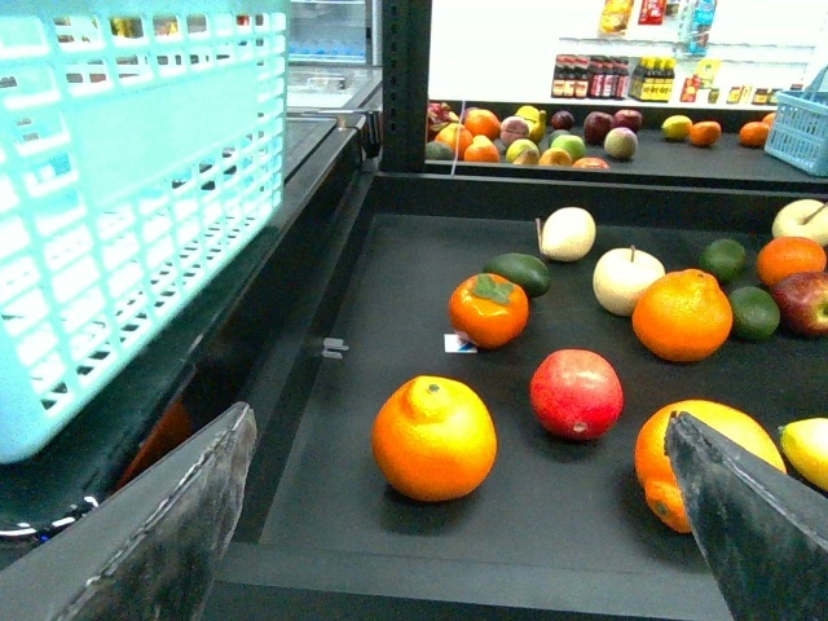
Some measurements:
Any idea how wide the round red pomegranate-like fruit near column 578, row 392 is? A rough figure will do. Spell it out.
Eight centimetres
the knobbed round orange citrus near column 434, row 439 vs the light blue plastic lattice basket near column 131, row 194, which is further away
The knobbed round orange citrus
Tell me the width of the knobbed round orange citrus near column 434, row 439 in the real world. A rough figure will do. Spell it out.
Ten centimetres
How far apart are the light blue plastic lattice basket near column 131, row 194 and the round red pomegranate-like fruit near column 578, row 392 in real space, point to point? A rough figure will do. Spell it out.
Thirty-seven centimetres
